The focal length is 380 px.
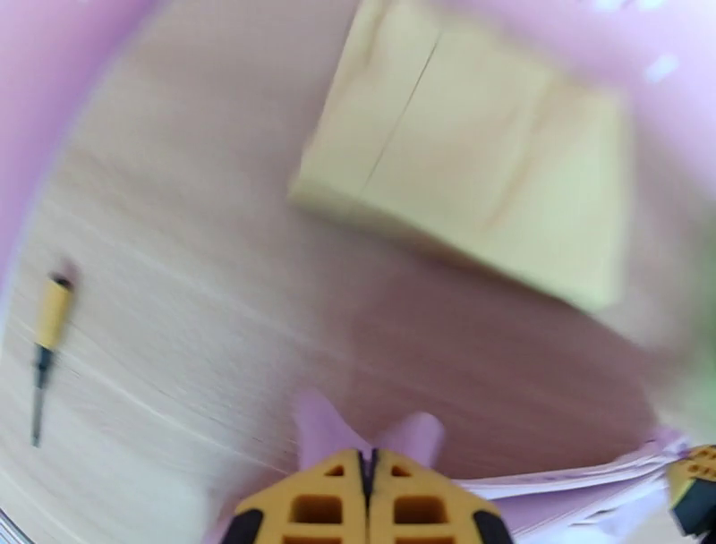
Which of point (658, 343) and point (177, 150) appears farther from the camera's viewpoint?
point (658, 343)

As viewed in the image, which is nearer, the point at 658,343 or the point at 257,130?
the point at 257,130

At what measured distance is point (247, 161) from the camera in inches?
9.43

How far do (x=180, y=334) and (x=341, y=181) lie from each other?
143mm

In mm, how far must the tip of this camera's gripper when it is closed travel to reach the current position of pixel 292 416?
152

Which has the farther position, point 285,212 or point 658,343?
point 658,343

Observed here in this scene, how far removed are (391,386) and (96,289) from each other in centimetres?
22.2

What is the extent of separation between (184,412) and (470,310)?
0.206 m

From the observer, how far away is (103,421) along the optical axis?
0.688ft

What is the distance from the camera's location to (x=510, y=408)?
0.245 metres

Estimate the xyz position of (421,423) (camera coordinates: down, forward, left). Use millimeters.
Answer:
(96, 235, -38)

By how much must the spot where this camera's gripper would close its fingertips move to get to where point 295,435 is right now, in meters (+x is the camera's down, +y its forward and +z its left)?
(0.053, 0.137, 0.047)

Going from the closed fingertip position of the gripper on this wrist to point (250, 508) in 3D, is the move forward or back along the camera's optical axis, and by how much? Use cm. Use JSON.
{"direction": "back", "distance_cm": 3.0}

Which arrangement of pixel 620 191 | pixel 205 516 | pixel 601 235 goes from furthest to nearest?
pixel 620 191, pixel 601 235, pixel 205 516

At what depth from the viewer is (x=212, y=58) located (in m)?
0.244

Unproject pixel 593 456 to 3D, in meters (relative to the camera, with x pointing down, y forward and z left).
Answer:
(0.155, 0.250, -0.200)

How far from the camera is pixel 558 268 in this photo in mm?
234

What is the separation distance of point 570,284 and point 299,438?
21.4 cm

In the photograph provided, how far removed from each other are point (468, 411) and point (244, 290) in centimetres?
17.0

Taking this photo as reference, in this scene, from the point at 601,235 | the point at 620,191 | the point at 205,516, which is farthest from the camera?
the point at 620,191

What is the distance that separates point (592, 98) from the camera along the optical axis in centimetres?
25.6

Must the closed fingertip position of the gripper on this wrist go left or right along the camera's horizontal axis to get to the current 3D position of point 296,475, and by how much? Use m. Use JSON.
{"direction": "left", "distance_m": 0.017}

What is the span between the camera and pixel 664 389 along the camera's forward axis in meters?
0.265

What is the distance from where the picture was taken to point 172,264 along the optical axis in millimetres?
228

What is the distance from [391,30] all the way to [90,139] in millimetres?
253

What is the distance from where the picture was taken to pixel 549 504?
0.206m

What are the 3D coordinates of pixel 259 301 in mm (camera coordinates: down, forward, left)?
(15, 233, 66)
